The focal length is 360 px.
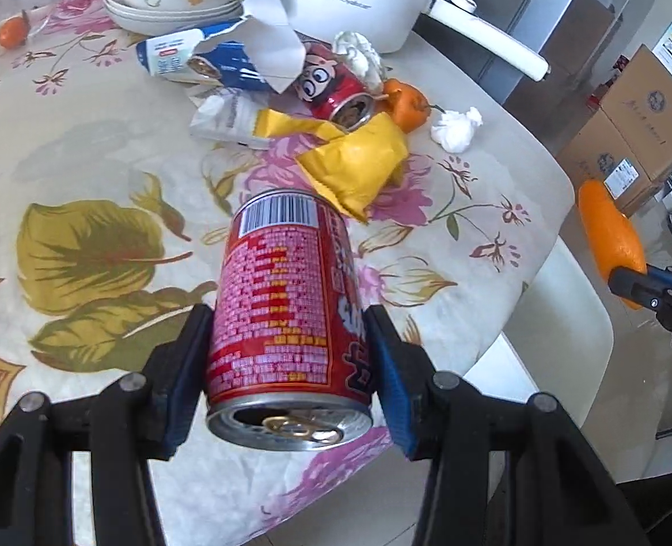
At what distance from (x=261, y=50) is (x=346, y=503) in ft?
1.84

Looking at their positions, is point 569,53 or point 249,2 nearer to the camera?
point 249,2

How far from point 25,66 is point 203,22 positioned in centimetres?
20.5

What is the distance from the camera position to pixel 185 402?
0.08 m

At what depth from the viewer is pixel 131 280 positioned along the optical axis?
7.23 inches

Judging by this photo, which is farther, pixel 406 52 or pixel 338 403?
pixel 406 52

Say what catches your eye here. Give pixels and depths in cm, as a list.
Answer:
- blue-white torn packet [211, 58]: 20.5 cm
- white tissue ball [455, 127]: 32.0 cm
- red milk drink can [288, 317]: 9.5 cm
- yellow wrapper [357, 162]: 24.7 cm

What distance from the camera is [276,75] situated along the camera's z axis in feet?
0.77

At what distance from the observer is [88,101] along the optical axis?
0.22 metres

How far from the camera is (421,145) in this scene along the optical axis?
330mm

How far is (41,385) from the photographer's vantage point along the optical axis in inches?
5.39

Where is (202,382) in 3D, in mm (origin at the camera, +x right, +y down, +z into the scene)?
(-38, 33, 96)

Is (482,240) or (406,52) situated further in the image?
(406,52)

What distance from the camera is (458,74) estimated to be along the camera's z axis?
18.00 inches

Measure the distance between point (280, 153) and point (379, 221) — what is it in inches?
3.67

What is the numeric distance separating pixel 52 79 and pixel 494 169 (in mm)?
475

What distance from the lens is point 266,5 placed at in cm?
19.4

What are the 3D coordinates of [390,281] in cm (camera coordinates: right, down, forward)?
(3.8, 0.6, 24.5)
